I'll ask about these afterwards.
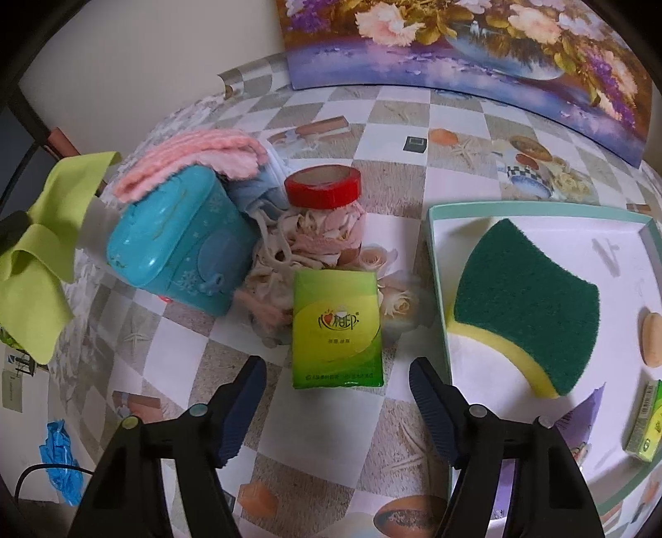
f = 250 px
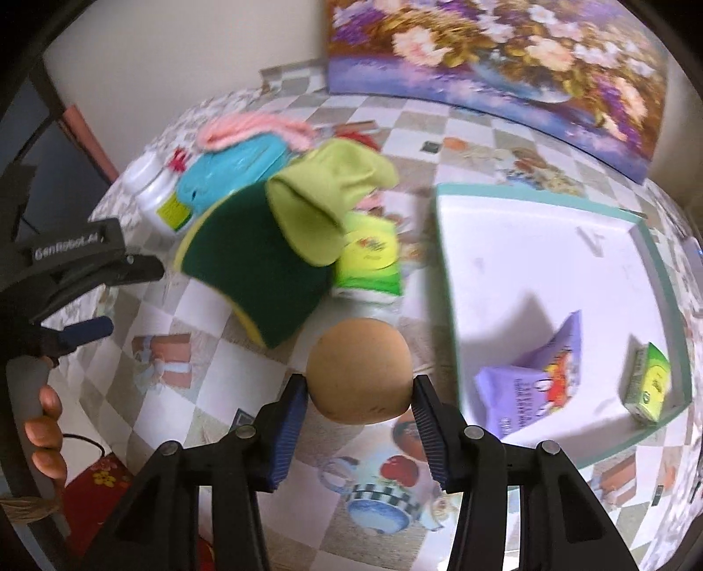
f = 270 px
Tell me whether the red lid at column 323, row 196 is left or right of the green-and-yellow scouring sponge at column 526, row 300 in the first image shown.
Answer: left
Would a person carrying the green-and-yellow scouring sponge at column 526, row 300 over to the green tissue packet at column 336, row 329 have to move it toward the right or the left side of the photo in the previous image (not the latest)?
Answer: left
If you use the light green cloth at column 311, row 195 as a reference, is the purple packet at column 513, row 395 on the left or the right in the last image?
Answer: right
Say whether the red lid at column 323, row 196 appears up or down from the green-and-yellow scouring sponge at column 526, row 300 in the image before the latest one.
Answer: up
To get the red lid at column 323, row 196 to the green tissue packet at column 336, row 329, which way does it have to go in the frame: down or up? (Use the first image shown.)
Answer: down
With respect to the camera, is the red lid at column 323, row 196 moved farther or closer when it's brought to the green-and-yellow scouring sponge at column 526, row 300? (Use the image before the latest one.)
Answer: closer
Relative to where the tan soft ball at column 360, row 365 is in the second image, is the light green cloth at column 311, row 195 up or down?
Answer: up
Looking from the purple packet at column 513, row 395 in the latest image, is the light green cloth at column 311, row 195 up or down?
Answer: up
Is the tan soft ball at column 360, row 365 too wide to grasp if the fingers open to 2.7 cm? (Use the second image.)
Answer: yes
